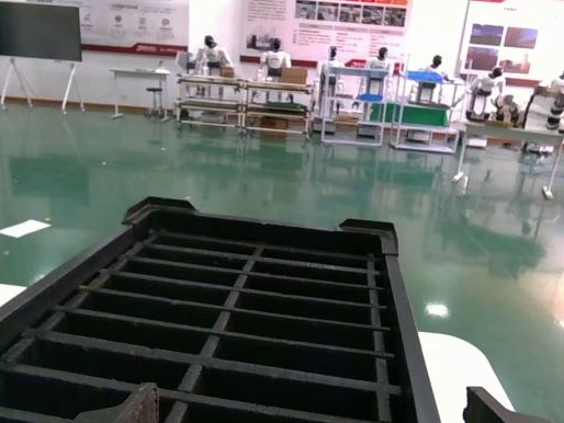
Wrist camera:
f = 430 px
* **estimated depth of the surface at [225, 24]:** 630 centimeters
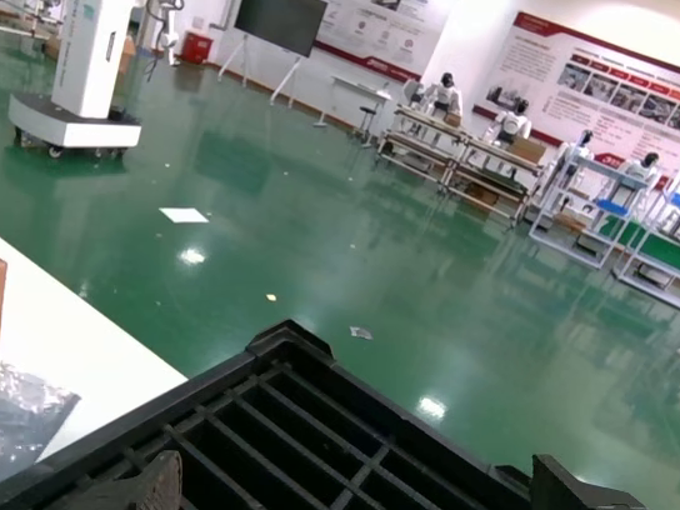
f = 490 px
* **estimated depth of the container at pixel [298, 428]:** 48 centimeters
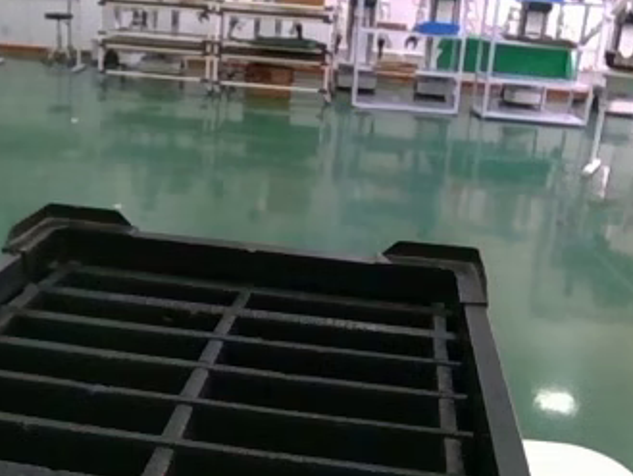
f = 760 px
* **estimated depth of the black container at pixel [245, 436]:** 39 centimeters
